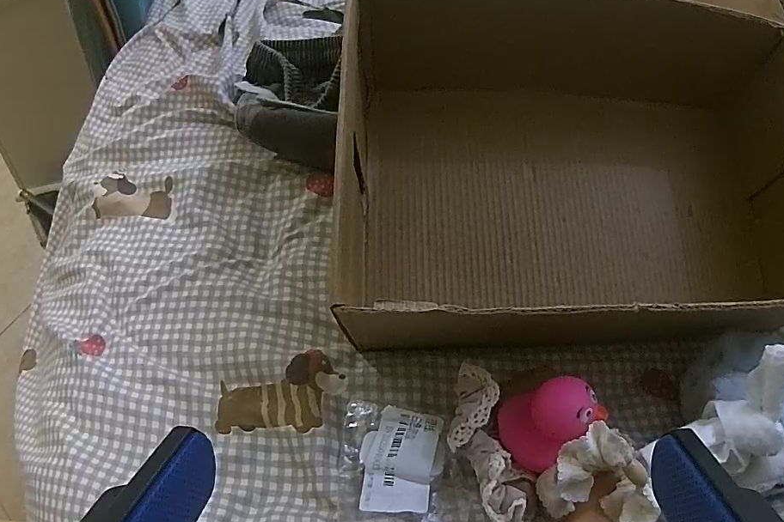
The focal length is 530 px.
Q1. If the image is cropped to the columns between its left edge and the pink soft toy at (x=545, y=422)'s center, is the label at (x=396, y=455)'s center inside the crop?
A1. Yes.

Q2. If I tell a helper to swap the pink soft toy at (x=545, y=422) with the label at (x=396, y=455), in which direction would they carry the label at (x=396, y=455) across the image, right or left?
A2. Right.

